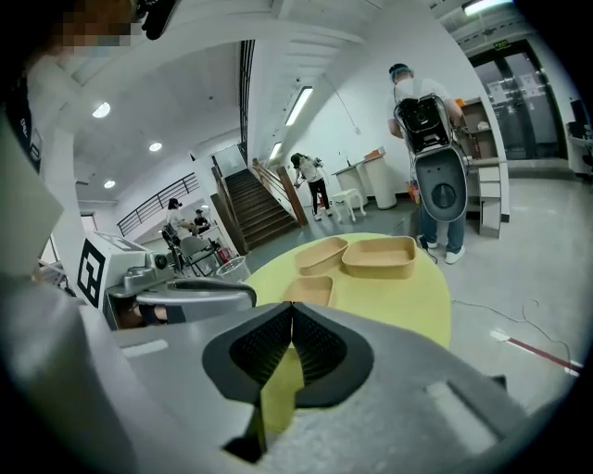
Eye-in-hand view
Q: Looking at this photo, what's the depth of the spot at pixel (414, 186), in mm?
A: approximately 1500 mm
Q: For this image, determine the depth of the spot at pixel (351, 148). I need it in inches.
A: approximately 90 in
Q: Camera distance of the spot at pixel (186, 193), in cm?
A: approximately 539 cm
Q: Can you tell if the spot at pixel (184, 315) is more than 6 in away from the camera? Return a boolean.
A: false
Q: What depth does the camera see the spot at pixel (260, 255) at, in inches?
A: approximately 88 in
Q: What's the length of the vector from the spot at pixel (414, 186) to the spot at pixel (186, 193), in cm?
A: approximately 769 cm
